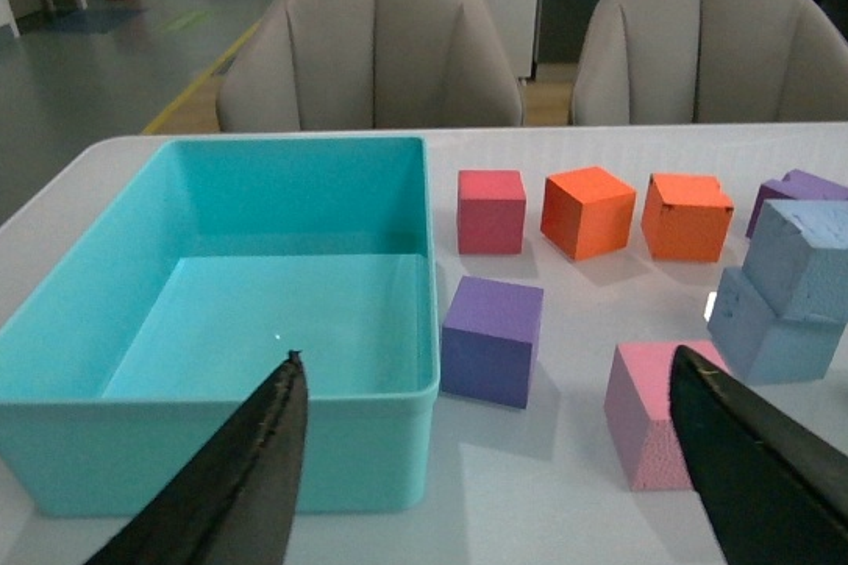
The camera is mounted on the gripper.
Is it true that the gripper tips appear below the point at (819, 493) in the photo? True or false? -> False
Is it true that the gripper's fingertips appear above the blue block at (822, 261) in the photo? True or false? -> False
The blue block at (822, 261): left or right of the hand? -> right
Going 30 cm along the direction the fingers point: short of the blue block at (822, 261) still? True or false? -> False
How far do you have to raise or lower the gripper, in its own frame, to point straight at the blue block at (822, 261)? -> 14.0 cm down
